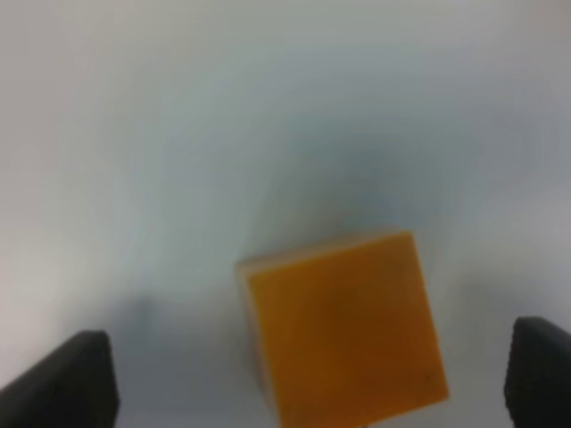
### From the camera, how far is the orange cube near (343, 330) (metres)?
I'd estimate 0.124 metres.

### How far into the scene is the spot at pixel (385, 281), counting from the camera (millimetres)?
Estimated at 126 millimetres.

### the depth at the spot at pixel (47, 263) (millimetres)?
The depth is 151 millimetres.

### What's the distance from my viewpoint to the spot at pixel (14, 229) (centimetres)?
That's 15.0 centimetres.

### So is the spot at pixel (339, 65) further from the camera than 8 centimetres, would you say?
yep

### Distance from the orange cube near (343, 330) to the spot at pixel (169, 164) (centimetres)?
Approximately 7.1 centimetres.

